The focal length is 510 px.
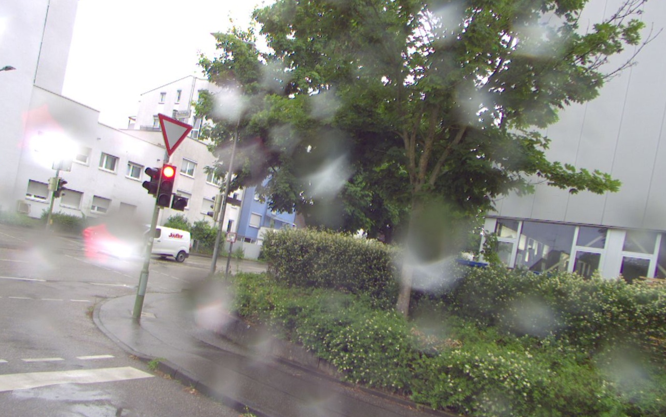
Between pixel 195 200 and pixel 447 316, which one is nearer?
pixel 447 316

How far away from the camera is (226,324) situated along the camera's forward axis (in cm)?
918

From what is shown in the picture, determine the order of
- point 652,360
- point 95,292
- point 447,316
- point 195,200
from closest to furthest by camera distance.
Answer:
point 652,360 → point 447,316 → point 95,292 → point 195,200

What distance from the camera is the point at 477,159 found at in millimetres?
8023

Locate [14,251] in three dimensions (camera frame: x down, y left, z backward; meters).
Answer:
(1.62, 12.68, -19.17)

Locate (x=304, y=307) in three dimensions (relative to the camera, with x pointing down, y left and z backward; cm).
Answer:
(153, 46, -816)

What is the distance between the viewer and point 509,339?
7119 mm

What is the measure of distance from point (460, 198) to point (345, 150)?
83.9 inches

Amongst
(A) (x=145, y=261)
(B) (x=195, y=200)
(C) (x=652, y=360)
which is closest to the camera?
(C) (x=652, y=360)

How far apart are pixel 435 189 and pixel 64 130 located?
3450 cm

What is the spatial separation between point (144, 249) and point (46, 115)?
583 inches

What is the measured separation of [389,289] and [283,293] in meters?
2.04

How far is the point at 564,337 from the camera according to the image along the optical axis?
23.5 ft

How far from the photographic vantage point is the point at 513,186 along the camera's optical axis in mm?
8600

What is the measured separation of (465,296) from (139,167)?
38.6m

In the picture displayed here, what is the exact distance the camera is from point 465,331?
743 cm

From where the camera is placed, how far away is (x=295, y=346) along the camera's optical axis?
7.55m

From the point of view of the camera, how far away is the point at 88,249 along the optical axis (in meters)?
26.4

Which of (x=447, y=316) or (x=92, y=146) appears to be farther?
(x=92, y=146)

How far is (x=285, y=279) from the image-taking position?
436 inches

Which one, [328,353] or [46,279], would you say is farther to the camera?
[46,279]

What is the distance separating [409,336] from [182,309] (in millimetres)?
7710

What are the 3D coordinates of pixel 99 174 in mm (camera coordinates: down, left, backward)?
(-2583, 18021, -38322)
